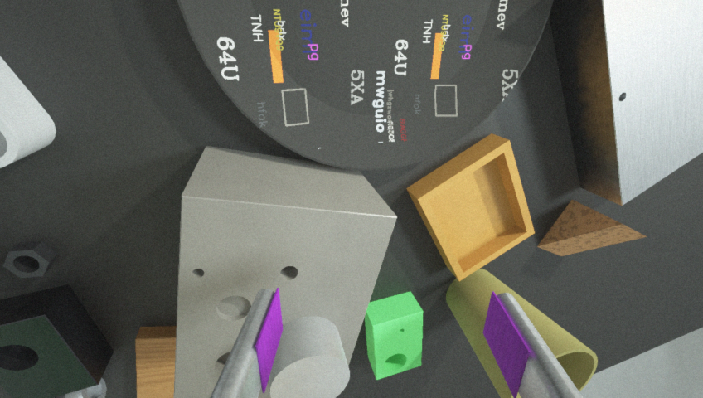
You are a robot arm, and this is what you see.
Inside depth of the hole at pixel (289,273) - 0.9 cm
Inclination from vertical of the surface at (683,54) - 90 degrees
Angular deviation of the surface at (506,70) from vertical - 62 degrees
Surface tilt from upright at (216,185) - 0 degrees
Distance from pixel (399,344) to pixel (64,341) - 24.6 cm
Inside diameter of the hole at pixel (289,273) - 0.9 cm
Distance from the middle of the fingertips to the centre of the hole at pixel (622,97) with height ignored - 21.4 cm
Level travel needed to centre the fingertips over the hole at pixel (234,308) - 7.0 cm
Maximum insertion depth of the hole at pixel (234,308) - 0.3 cm
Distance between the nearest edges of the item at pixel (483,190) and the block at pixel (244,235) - 4.5 cm
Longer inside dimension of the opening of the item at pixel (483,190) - 8.8 cm
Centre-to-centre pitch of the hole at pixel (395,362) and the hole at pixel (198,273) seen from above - 21.8 cm
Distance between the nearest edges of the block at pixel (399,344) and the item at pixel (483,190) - 4.2 cm
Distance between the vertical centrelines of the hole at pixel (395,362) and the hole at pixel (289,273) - 18.8 cm
